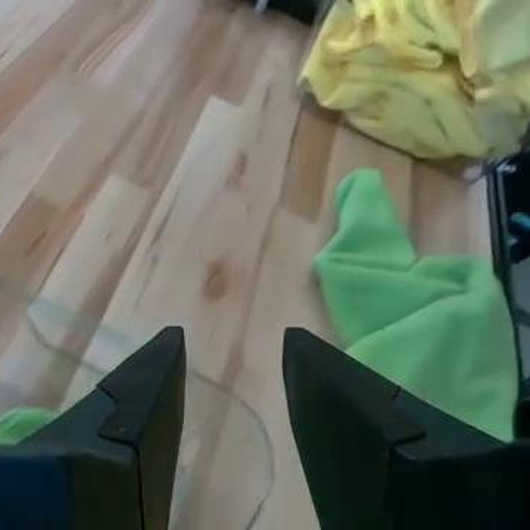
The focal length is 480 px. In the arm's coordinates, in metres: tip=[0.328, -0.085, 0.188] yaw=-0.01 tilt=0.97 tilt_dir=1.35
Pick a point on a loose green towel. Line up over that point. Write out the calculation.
Loose green towel: at (429, 308)
Going straight down, the gripper lands at: (114, 491)
Offset right in the image ≈ 0.207 m
Offset up in the image ≈ 0.120 m
Image right, in the arm's axes = (cos(yaw), sin(yaw)) = (cos(-0.01), sin(-0.01)) = (1.000, -0.010)
Image up, in the arm's axes = (-sin(yaw), cos(yaw)) = (0.010, 1.000)
Move = offset right · image right + offset up · image up = 0.207 · (1.000, -0.010) + 0.120 · (0.010, 1.000) = (0.208, 0.118) m
Target = tip + move = (0.328, -0.085) + (0.208, 0.118) = (0.536, 0.033) m
Length of the move = √(0.208² + 0.118²) = 0.239 m
Already lined up (within 0.02 m)? 0.239 ≥ 0.02, so no
